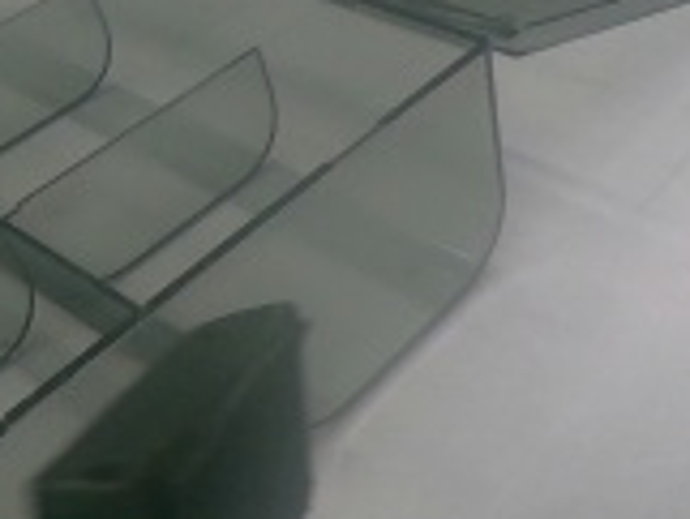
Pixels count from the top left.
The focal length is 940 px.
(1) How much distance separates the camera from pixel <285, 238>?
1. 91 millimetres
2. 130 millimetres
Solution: 2
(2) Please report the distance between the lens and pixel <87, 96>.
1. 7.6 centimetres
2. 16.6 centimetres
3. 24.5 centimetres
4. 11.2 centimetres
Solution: 3
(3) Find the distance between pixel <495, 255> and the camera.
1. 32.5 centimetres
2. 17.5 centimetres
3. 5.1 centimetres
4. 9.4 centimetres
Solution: 2
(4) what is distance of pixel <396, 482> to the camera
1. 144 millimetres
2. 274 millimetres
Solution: 1
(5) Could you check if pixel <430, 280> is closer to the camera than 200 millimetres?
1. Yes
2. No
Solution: 1
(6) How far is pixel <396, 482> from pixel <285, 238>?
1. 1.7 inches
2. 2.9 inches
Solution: 1
